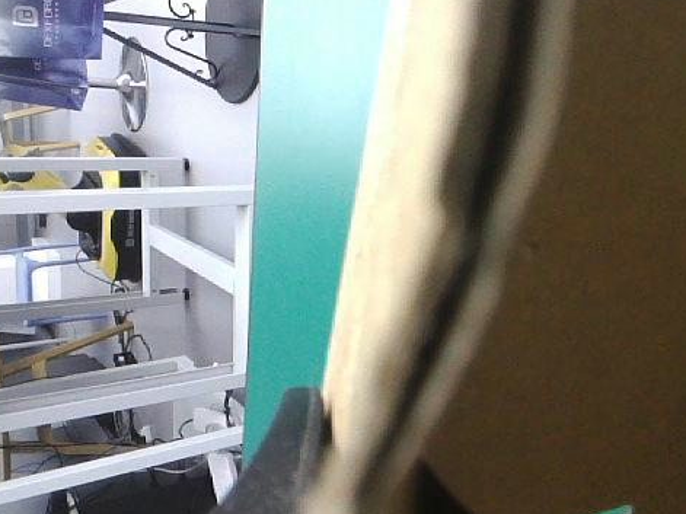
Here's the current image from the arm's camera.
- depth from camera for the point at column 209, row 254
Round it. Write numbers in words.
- seven feet
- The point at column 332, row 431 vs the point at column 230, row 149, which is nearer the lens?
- the point at column 332, row 431
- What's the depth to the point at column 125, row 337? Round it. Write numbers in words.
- eleven feet
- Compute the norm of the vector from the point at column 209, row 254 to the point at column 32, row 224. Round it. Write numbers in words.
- six feet
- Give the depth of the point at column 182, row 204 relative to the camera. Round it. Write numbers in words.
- six feet
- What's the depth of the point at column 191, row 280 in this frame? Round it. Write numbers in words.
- nine feet
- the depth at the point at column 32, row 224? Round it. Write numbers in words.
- twelve feet
